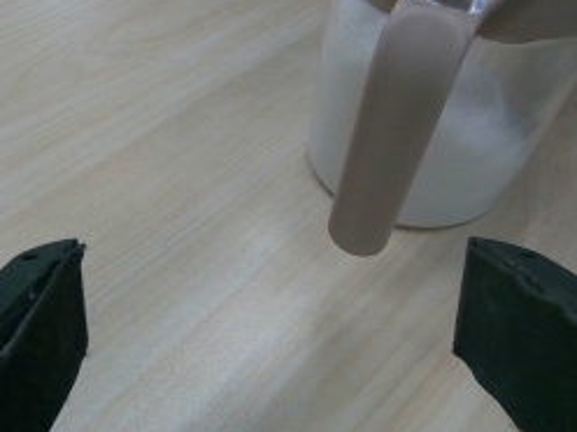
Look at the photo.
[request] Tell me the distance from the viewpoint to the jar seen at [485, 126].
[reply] 0.16 m
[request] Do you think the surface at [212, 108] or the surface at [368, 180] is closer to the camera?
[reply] the surface at [368, 180]
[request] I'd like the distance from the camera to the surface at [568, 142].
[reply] 0.23 m
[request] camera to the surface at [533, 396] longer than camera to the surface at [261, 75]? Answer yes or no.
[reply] no
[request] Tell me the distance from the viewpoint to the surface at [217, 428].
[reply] 0.14 m
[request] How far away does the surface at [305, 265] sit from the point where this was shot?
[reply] 0.18 m
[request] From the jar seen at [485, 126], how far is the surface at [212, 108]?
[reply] 0.12 m
